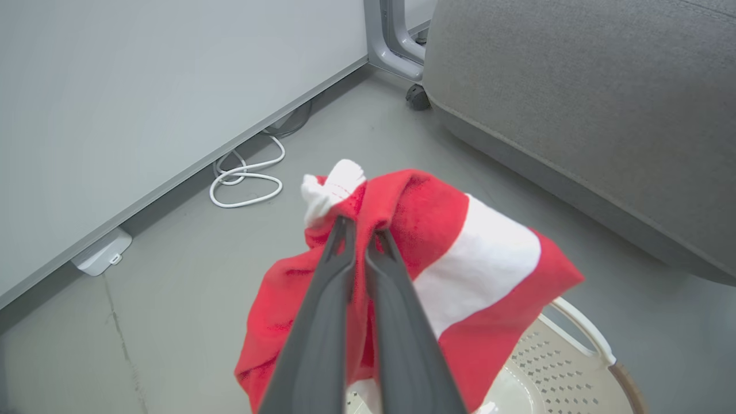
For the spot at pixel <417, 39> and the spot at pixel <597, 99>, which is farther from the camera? the spot at pixel <417, 39>
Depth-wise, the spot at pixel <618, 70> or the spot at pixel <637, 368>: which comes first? the spot at pixel <618, 70>
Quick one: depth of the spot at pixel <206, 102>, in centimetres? around 48.3 centimetres
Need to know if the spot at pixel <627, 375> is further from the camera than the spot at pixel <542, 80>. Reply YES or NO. NO
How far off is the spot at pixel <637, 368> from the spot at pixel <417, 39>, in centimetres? around 80.3 centimetres
